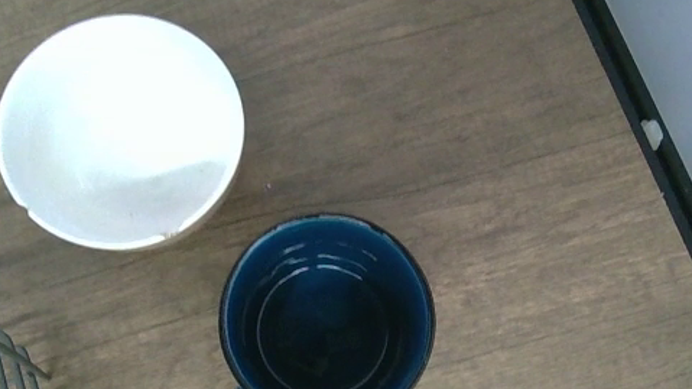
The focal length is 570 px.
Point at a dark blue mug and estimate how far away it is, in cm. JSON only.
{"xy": [327, 307], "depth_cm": 31.0}
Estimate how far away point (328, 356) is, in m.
0.306
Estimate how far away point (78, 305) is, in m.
0.314
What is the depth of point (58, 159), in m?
0.293
